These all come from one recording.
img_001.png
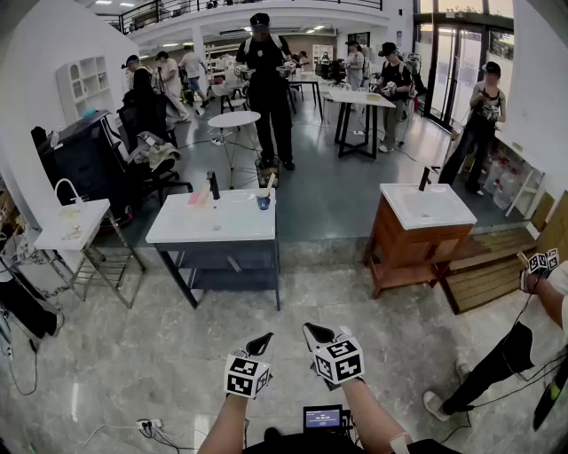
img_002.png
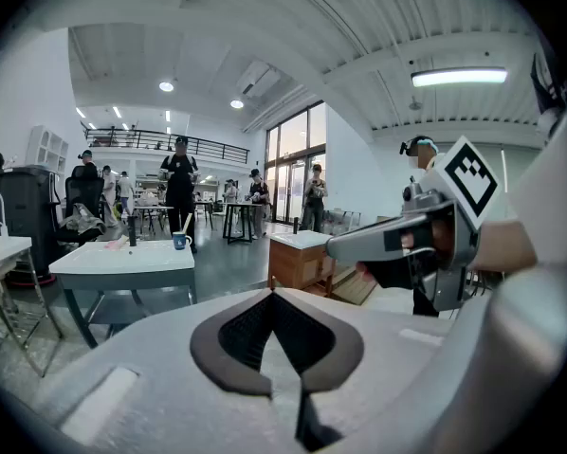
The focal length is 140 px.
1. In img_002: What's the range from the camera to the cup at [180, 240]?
2.2 ft or so.
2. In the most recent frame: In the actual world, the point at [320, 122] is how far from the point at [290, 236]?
Straight line: 15.0 ft.
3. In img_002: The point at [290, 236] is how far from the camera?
Estimated at 4.5 ft.
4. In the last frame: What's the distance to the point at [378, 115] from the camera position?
That's 6.6 ft.
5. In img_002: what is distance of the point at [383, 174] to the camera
8.8 ft, roughly.
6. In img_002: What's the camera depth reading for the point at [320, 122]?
I'd estimate 13.2 ft.
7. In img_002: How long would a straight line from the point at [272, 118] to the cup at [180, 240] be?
Straight line: 20.8 ft.
